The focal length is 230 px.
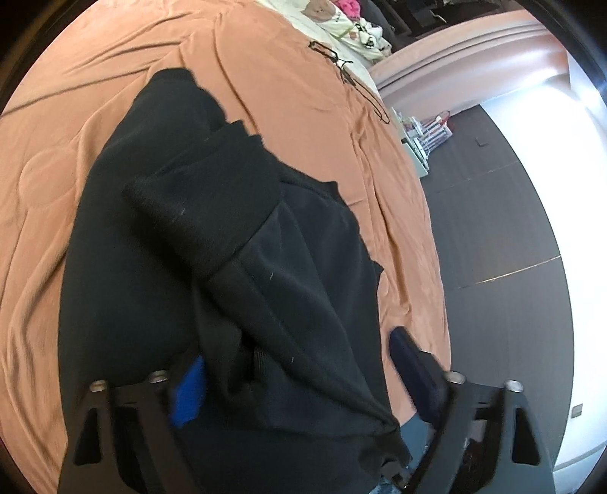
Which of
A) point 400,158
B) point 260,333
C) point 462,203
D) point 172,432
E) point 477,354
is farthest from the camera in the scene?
point 462,203

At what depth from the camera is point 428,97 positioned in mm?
1132

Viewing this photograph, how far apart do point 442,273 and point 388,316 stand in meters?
1.236

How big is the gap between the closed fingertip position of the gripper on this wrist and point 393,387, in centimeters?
22.3

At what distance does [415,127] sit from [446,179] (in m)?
0.426

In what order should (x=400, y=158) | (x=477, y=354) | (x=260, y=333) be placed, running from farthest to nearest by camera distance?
(x=477, y=354), (x=400, y=158), (x=260, y=333)

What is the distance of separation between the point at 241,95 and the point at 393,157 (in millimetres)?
440

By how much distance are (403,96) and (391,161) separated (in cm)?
118.5

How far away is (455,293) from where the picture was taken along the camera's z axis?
3.915ft

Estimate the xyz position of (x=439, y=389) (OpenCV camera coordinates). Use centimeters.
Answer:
(4.9, 4.5, 6.5)

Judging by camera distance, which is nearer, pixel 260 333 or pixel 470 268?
pixel 260 333

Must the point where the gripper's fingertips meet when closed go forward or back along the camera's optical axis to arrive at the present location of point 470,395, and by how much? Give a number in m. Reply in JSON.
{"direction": "back", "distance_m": 0.072}

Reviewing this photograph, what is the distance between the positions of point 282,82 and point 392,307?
39.2cm

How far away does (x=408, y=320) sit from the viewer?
34.2 cm

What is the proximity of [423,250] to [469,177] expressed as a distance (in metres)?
1.210

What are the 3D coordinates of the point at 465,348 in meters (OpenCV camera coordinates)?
(0.959, 0.504, 1.078)

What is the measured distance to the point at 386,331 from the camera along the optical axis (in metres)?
0.278

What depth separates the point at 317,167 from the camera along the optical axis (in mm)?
275

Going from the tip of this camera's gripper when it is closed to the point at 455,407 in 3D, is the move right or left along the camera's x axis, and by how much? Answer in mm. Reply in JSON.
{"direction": "right", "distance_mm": 51}

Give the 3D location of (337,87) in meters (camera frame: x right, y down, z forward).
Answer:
(0.077, -0.408, 0.426)

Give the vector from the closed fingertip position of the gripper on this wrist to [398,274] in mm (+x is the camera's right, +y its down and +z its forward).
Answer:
(149, -18, 216)

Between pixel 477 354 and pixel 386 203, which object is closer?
pixel 386 203

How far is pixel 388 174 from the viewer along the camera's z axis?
48.1 cm

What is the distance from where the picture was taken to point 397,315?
31.6 centimetres

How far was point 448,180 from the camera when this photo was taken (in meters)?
1.315

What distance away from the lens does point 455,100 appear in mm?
1087

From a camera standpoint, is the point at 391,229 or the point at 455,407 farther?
the point at 391,229
